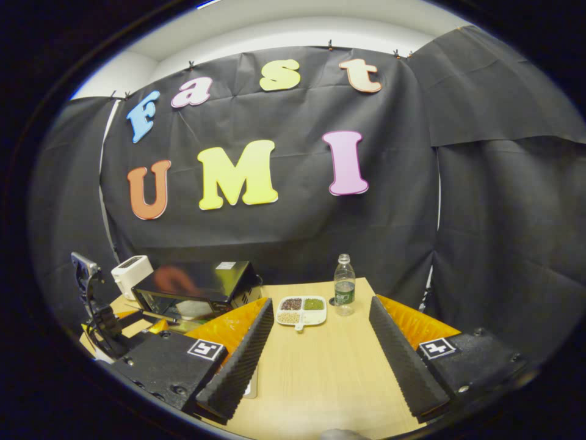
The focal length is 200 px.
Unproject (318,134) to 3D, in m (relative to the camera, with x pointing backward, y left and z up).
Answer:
(-0.703, -0.092, 0.385)

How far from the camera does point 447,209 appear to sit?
2.058ft

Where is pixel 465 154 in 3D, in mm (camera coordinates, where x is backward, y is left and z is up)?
(-466, -616, 282)

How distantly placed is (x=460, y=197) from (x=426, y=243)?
297 millimetres

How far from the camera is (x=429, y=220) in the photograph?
710mm

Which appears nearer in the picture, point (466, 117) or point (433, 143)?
point (466, 117)

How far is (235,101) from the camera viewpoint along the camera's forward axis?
0.693 m

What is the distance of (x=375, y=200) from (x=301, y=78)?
0.715m

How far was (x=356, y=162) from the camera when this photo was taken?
698mm

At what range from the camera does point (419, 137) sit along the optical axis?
2.131 feet

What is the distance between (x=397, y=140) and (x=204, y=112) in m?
0.866

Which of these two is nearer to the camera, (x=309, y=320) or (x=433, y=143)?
(x=309, y=320)

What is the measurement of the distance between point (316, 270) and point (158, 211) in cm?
77.0

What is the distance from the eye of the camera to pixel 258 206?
2.499 ft

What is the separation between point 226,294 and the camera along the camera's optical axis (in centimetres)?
39.3

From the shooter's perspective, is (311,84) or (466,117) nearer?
(466,117)

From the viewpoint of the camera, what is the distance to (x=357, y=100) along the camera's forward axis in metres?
0.662

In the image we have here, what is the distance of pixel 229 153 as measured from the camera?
73.6 centimetres

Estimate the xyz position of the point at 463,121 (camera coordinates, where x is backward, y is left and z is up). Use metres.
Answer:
(-0.413, -0.600, 0.423)

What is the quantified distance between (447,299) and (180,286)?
103.5 centimetres

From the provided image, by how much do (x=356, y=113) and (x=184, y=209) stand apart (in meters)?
0.852
